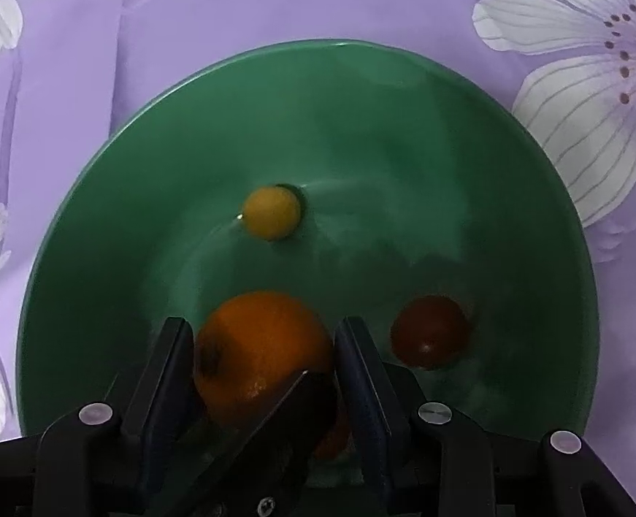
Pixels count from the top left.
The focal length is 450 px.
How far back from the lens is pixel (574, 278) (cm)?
10.8 centimetres.
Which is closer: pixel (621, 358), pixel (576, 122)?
Pixel (621, 358).
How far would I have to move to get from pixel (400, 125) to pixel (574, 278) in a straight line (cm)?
8.4 centimetres.
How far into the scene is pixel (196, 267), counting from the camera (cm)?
21.8 centimetres.
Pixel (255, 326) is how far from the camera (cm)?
11.9 centimetres.
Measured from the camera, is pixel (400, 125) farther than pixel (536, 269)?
Yes.
